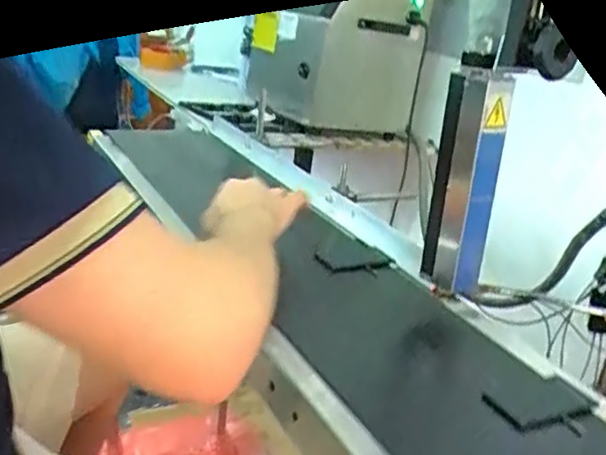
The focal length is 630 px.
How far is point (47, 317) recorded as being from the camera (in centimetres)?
34.7

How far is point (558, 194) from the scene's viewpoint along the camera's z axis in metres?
1.692

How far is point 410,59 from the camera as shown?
5.895ft

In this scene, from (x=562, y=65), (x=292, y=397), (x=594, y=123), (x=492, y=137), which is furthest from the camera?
(x=594, y=123)

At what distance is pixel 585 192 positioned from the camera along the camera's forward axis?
67.09 inches

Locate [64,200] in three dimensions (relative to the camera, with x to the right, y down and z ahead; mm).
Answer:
(-123, -14, 326)

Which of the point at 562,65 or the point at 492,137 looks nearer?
the point at 562,65

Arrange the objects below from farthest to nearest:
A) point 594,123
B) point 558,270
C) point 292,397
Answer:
1. point 594,123
2. point 558,270
3. point 292,397

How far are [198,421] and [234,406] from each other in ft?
0.745

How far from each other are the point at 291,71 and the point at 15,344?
1179 millimetres

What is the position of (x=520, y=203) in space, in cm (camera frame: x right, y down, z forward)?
(57.6, -6.4, 167.7)

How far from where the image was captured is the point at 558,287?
118.2cm

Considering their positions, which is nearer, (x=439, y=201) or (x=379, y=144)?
(x=439, y=201)

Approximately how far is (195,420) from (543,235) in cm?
104.3

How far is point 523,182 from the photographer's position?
5.344ft

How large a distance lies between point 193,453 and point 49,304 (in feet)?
4.032

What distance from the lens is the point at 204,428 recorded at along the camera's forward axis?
1529 mm

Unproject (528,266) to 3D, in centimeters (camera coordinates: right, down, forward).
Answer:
(63.2, 10.9, 177.4)

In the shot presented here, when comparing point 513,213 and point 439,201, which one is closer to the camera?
point 439,201

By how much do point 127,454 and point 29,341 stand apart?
0.722 metres

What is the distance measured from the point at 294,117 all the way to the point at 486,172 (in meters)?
1.404

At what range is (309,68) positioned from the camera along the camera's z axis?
1.677m

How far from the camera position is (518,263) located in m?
1.768
